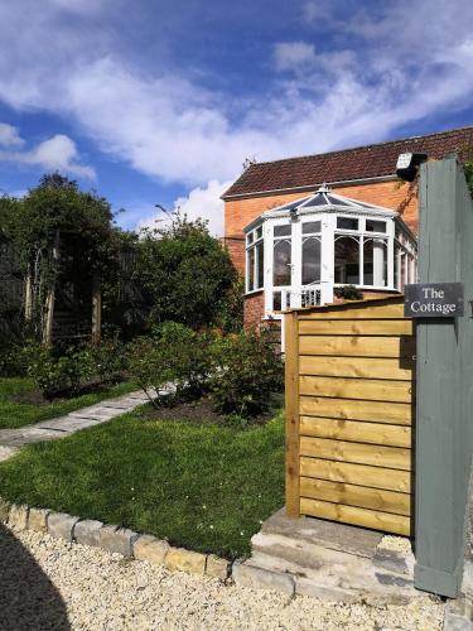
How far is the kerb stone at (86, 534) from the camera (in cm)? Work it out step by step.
Edges: (74, 533), (100, 533)
Actual size ~ 19.9 cm
Size in pixels = 100 - 74 = 26 px
Focal length ~ 490 px
Depth = focal length * actual size / size in pixels = 490 * 19.9 / 26 = 375.0 cm
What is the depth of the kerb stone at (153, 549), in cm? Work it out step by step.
Edges: (133, 544), (167, 553)
Actual size ~ 24.2 cm
Size in pixels = sqrt((167 - 133)**2 + (553 - 544)**2) = 35 px
Depth = focal length * actual size / size in pixels = 490 * 24.2 / 35 = 338.8 cm
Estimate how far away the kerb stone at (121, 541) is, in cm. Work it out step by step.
Edges: (99, 535), (133, 545)
Actual size ~ 25.6 cm
Size in pixels = sqrt((133 - 99)**2 + (545 - 535)**2) = 35 px
Depth = focal length * actual size / size in pixels = 490 * 25.6 / 35 = 358.4 cm
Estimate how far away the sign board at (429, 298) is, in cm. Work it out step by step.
Edges: (403, 301), (463, 299)
Actual size ~ 33.4 cm
Size in pixels = sqrt((463 - 403)**2 + (301 - 299)**2) = 60 px
Depth = focal length * actual size / size in pixels = 490 * 33.4 / 60 = 272.8 cm
